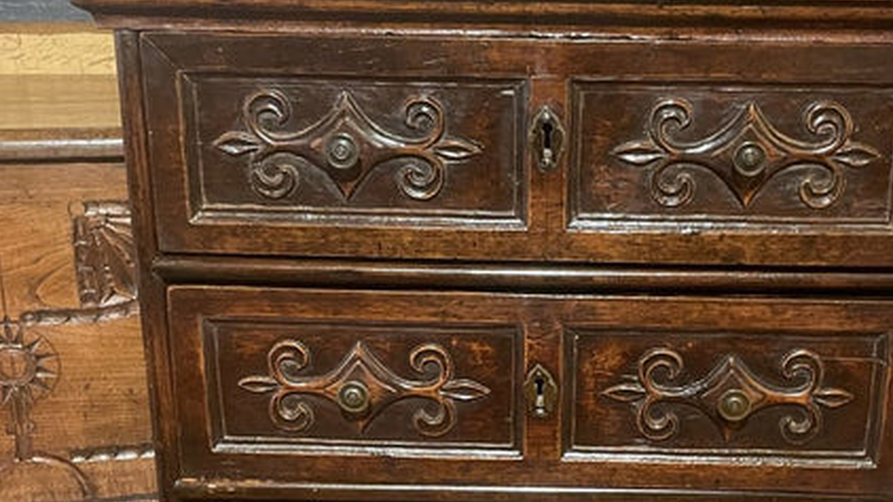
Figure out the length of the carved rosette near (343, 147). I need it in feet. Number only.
0.8
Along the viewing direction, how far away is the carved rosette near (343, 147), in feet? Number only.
5.8
